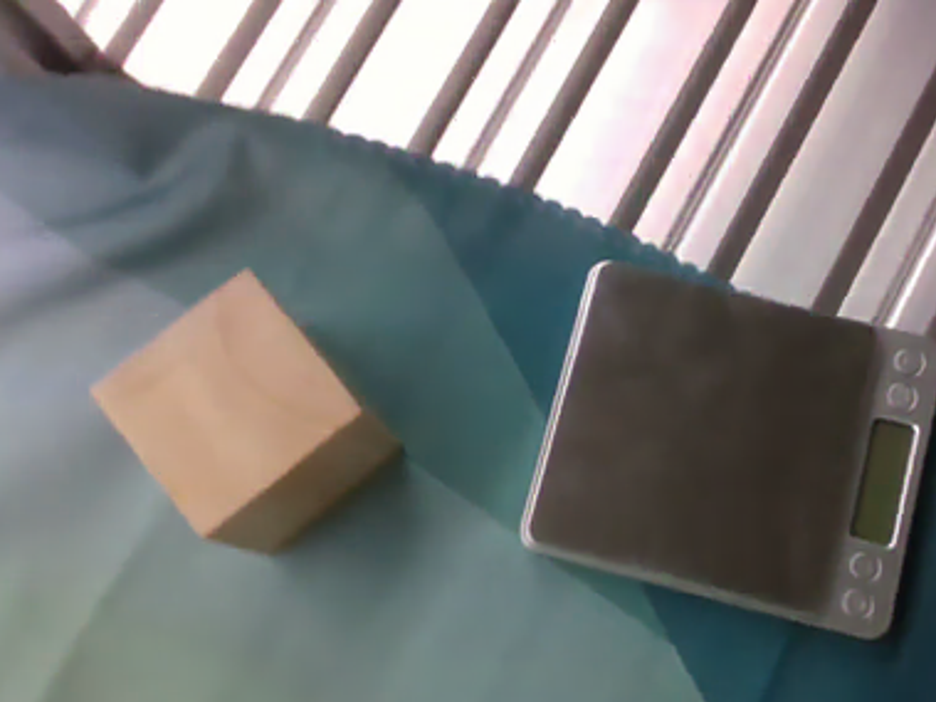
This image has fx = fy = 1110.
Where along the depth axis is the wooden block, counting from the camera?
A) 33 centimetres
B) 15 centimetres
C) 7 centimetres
A
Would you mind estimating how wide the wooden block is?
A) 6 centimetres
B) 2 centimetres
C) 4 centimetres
A
